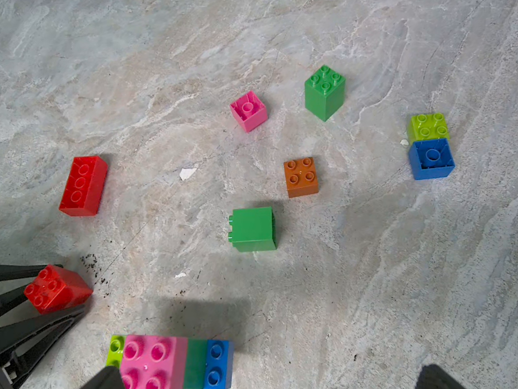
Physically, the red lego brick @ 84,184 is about 0.07 meters in length.
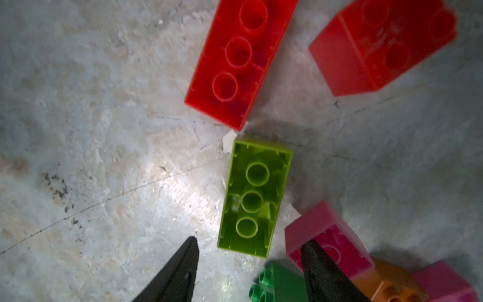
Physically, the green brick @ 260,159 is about 0.06 meters in length.
